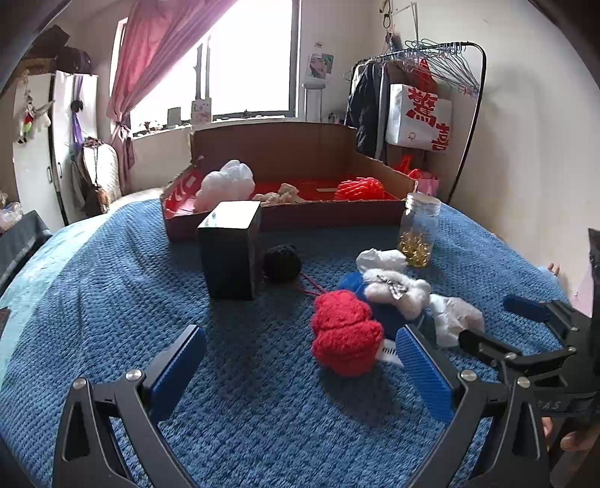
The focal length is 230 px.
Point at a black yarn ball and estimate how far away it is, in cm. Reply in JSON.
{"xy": [282, 263], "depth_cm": 20.9}
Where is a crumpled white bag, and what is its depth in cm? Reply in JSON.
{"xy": [456, 317], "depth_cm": 16.1}
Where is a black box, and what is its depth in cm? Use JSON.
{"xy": [231, 250], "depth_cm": 16.8}
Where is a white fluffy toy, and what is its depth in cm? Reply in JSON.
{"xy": [399, 291], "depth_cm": 16.2}
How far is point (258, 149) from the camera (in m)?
0.460
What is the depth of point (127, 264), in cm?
22.6
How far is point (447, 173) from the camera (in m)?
1.000
